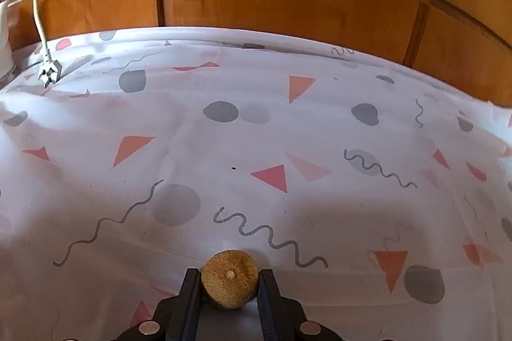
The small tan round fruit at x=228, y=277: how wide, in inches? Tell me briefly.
The real width of the small tan round fruit at x=228, y=277 is roughly 0.9 inches.
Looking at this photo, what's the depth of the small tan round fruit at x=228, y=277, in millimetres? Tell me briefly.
Along the camera's viewing axis, the small tan round fruit at x=228, y=277 is 109 millimetres out.
